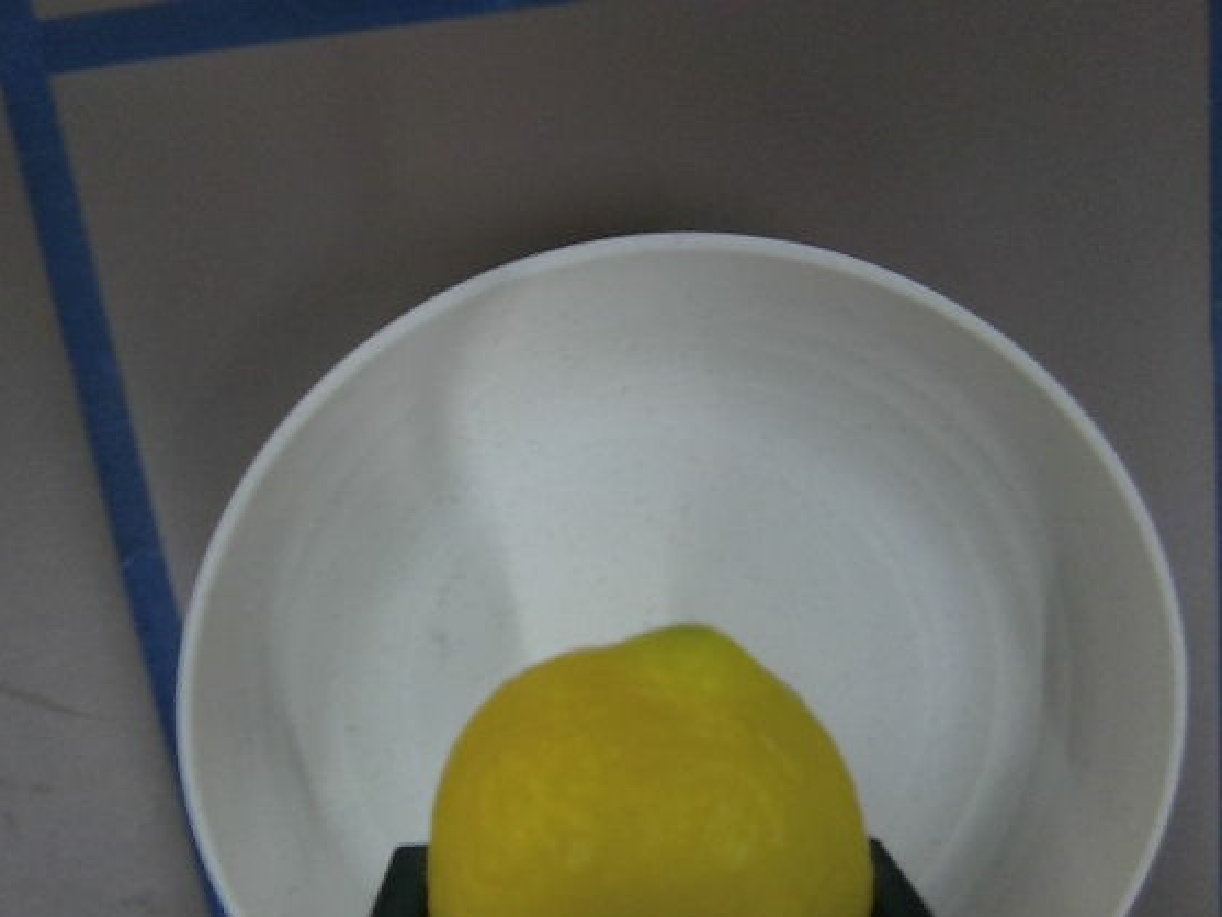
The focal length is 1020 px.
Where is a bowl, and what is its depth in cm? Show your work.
Position in the image: (762, 439)
Edge pixels: (193, 597), (1176, 610)
Apparent span = √((1176 - 193)² + (610 - 597)²) = 983 px
Physical span ≈ 18.7 cm
Distance = focal length × physical span / apparent span = 1020 × 18.7 / 983 = 19.4 cm
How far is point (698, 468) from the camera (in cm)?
21.2
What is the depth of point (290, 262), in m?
0.206
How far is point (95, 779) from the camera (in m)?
0.233
